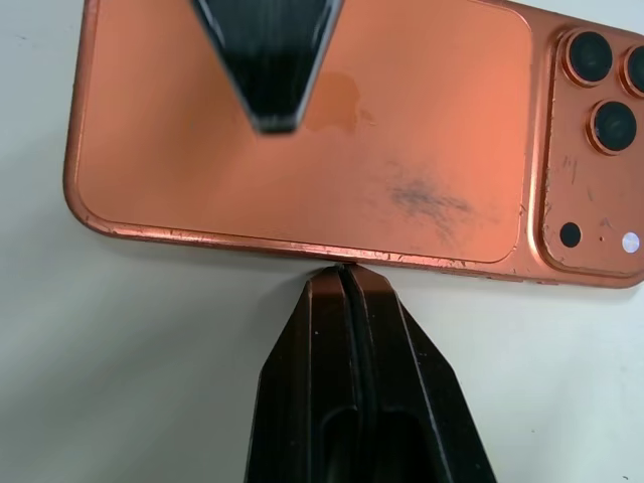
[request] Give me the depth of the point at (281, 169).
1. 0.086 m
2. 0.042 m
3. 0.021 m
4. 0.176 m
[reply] 1.
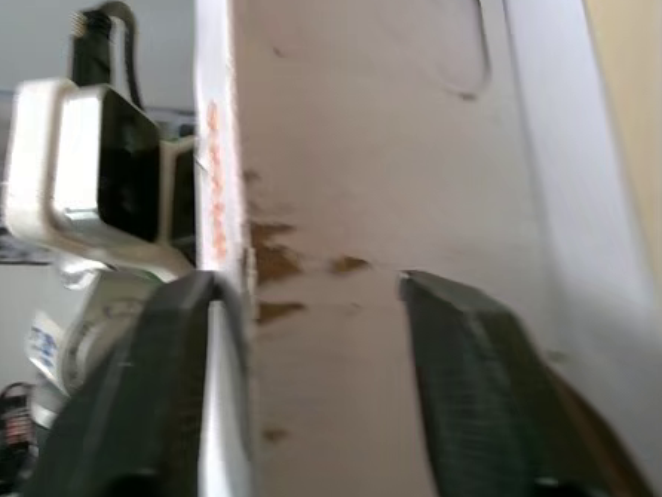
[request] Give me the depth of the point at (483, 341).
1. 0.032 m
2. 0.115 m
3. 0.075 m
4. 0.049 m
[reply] 3.
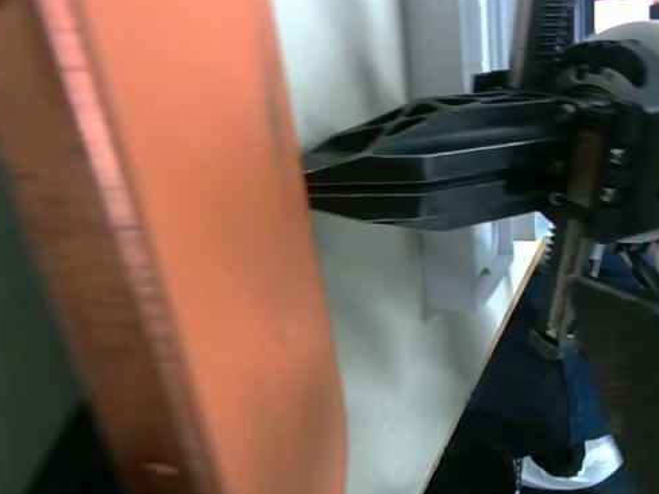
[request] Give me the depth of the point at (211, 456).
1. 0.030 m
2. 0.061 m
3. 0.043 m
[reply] 2.
